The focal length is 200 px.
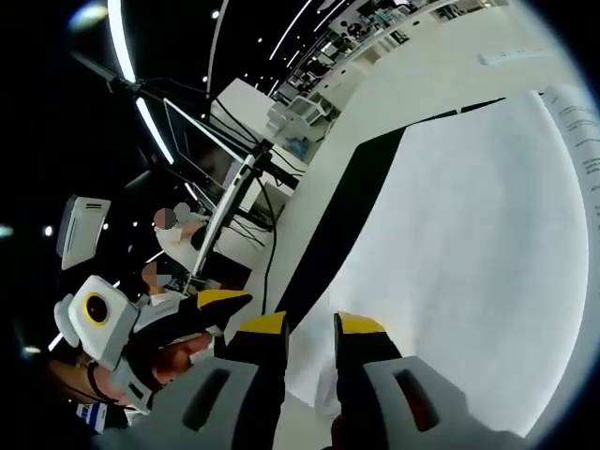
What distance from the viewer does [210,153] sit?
0.398m

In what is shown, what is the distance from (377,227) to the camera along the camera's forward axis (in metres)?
0.176

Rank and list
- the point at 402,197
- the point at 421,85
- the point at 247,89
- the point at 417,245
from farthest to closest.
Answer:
the point at 247,89 → the point at 421,85 → the point at 402,197 → the point at 417,245

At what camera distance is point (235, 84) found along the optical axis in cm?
353.0

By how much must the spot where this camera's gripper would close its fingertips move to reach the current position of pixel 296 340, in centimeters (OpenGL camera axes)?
(-1.5, -5.3, -5.5)

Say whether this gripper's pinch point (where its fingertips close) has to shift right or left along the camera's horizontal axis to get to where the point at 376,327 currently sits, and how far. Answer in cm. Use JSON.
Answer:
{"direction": "right", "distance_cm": 3.2}

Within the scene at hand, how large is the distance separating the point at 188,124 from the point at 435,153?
426 mm

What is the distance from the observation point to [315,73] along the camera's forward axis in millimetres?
3659

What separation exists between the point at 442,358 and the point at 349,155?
312mm

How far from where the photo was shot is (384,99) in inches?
12.39

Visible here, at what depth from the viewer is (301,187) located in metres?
0.427

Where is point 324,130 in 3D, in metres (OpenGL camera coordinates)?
(0.284, 1.639, -2.997)

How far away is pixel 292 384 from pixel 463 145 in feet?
0.891

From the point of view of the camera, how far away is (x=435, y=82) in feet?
0.641

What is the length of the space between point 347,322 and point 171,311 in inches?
5.90

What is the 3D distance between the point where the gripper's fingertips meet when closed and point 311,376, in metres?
0.067

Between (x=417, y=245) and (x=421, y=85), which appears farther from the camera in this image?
(x=421, y=85)

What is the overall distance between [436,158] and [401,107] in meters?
0.165

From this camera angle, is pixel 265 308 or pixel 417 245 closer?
pixel 417 245

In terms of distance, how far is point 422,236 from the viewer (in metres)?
0.128

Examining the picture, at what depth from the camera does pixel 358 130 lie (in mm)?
338

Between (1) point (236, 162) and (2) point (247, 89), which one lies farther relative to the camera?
(2) point (247, 89)

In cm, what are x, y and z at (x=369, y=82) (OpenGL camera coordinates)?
(19.9, 47.3, -48.3)

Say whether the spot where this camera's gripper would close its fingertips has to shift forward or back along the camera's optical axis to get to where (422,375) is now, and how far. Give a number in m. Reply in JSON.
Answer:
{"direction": "back", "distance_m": 0.079}

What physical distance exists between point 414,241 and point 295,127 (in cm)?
366.8

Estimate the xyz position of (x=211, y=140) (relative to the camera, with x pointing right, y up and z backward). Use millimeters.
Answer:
(-191, 178, -332)

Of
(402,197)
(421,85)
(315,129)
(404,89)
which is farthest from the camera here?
(315,129)
